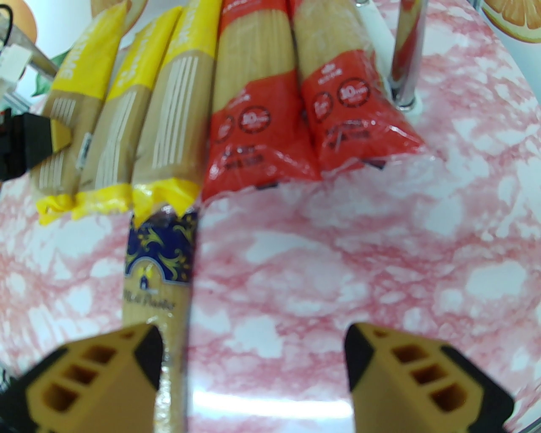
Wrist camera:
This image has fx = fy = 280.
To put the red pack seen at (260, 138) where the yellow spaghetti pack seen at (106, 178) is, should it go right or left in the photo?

left

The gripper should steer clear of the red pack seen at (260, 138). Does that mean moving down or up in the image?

down

